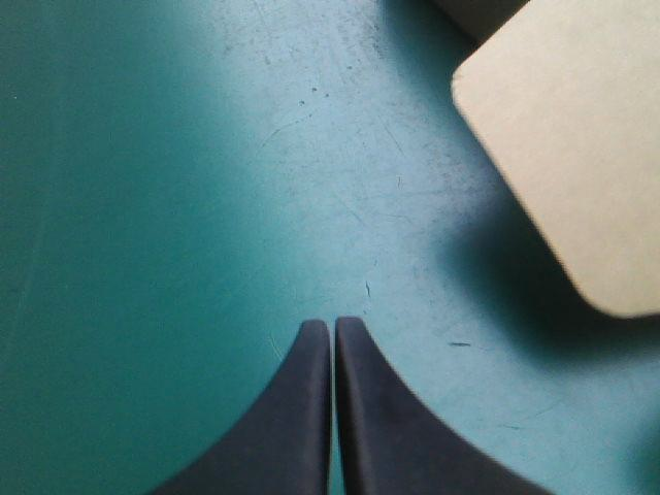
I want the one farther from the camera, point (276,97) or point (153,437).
Point (276,97).
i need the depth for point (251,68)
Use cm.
Roughly 35.7 cm.
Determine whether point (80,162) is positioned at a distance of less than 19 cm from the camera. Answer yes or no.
No.
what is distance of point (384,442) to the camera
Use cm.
Roughly 6.9 cm.
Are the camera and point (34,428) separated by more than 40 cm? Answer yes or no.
No.
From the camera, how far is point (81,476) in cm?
Roughly 22.9 cm.
